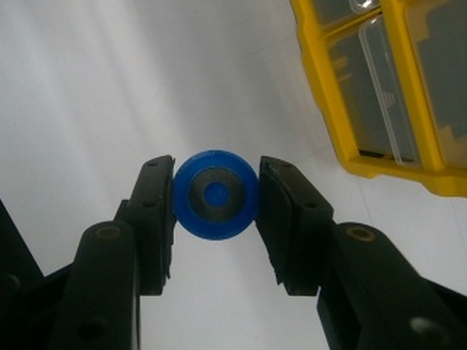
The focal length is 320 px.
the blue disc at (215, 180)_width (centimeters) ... 2.4
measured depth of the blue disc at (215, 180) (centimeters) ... 8.9
